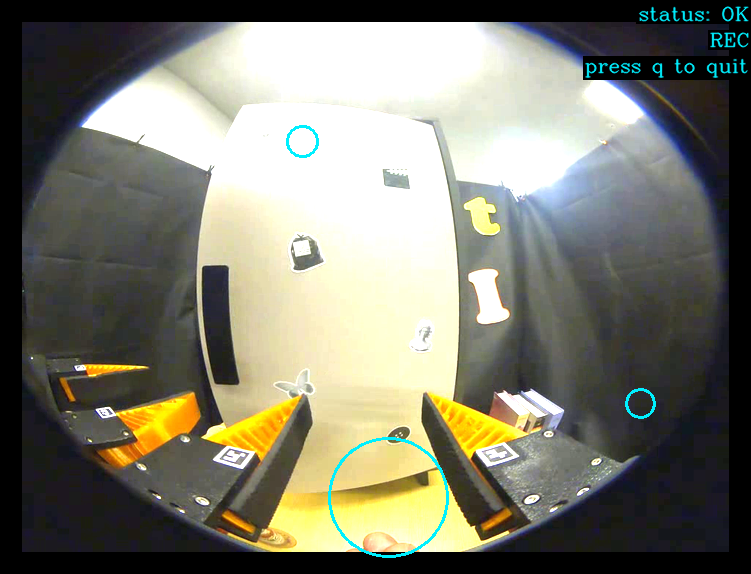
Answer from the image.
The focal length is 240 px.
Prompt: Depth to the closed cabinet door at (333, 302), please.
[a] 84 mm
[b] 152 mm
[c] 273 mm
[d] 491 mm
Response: c

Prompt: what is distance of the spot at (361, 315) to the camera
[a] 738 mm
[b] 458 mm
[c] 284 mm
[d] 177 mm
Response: c

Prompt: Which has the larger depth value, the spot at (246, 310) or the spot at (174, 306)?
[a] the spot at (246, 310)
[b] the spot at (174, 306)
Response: b

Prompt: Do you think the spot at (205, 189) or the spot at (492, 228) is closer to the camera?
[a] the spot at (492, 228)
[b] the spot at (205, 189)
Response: b

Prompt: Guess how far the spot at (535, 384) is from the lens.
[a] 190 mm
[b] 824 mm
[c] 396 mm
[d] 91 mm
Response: b

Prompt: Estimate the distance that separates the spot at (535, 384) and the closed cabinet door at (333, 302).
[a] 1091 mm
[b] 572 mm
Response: a

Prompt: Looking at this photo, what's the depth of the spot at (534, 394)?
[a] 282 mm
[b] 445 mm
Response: b

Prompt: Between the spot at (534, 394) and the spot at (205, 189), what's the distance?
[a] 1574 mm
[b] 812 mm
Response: a

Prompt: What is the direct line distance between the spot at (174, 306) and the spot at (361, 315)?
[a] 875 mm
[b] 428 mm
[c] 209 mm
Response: a

